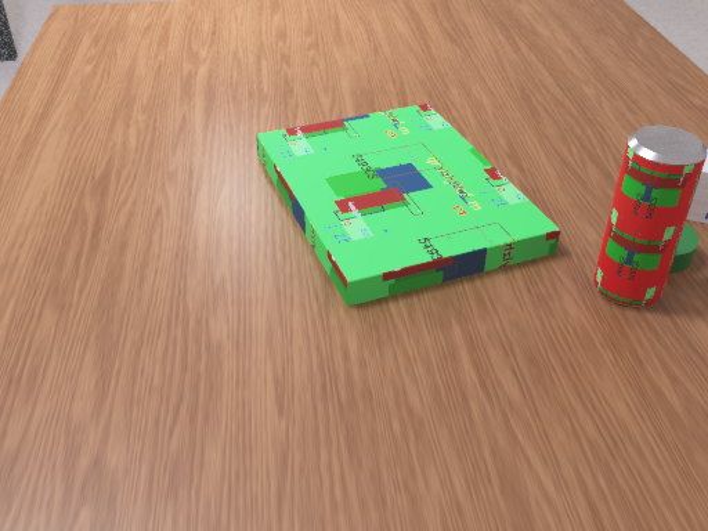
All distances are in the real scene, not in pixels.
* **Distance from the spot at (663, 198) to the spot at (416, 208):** 206 mm
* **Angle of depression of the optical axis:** 38 deg
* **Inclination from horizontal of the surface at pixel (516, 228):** 0 deg
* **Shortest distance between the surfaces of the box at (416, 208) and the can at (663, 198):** 40 mm
